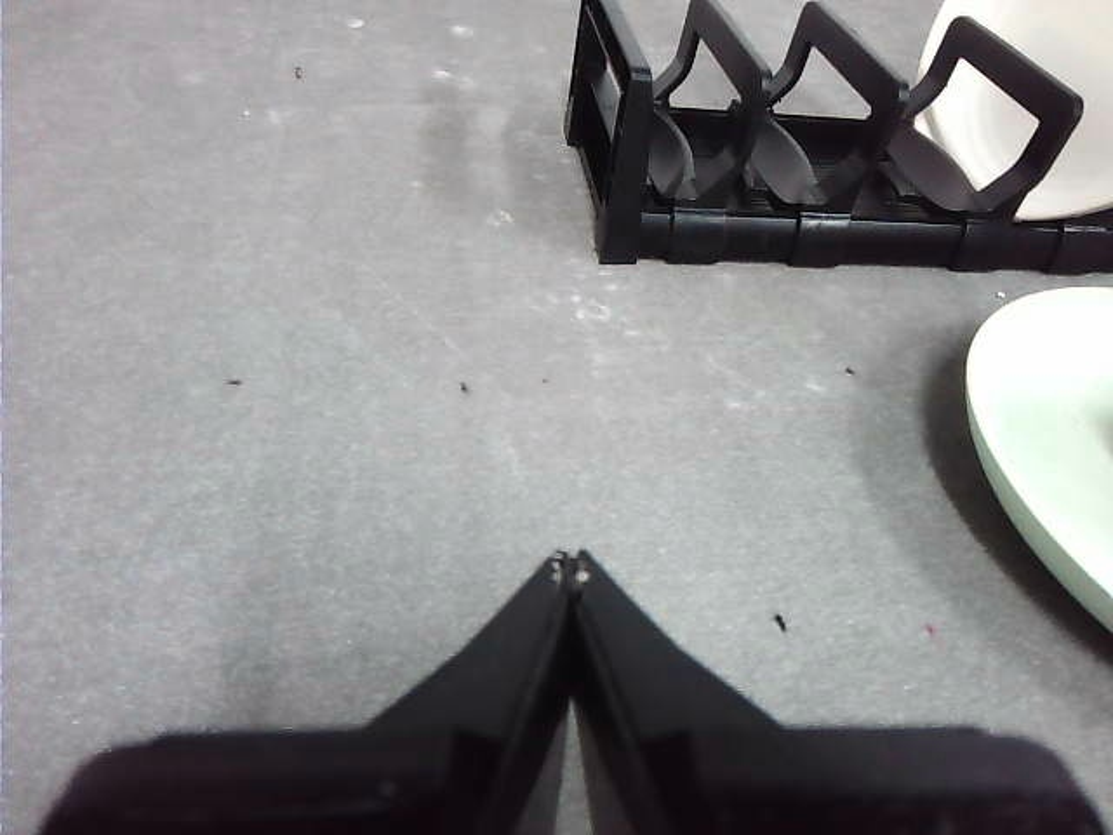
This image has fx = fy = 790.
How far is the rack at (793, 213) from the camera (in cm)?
35.5
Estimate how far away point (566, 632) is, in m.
0.11
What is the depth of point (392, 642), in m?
0.20
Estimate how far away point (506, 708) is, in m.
0.08
